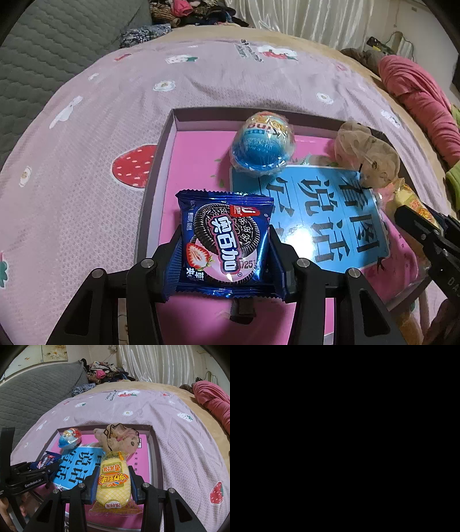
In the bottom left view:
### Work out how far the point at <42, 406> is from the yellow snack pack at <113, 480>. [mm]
880

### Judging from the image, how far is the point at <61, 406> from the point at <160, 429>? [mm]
660

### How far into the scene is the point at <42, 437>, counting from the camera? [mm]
296

